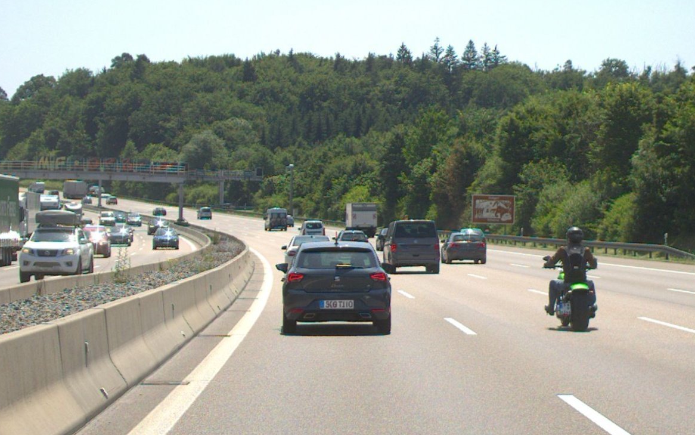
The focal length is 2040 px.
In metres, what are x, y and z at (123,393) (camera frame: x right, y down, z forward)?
(-1.95, 1.53, 17.85)

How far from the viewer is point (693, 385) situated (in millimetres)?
20732

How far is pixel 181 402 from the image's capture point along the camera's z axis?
743 inches

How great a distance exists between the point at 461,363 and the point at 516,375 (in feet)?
6.72

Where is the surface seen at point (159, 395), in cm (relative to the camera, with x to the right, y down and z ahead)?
(-182, 171, 1977)

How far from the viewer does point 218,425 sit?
54.9ft

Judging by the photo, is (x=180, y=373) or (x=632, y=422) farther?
(x=180, y=373)

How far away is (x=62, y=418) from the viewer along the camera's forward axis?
14.9 metres

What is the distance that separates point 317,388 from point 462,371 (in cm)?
307

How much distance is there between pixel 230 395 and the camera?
19792 mm

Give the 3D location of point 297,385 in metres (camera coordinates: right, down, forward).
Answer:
(-0.51, 1.71, 20.95)

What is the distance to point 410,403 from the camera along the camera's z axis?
18.9 m

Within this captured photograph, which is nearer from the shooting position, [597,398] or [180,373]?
[597,398]

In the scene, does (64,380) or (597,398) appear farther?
(597,398)

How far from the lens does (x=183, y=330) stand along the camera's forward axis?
87.3 feet

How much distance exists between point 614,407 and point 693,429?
213 centimetres

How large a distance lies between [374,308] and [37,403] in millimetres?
15448

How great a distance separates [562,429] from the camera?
16.3 m

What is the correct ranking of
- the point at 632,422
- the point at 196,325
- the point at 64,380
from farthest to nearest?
the point at 196,325 → the point at 632,422 → the point at 64,380

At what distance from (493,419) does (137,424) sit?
2974 millimetres

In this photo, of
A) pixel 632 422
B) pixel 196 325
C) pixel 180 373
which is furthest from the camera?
pixel 196 325

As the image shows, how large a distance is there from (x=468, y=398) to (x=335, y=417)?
7.08ft

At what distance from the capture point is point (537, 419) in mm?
17097
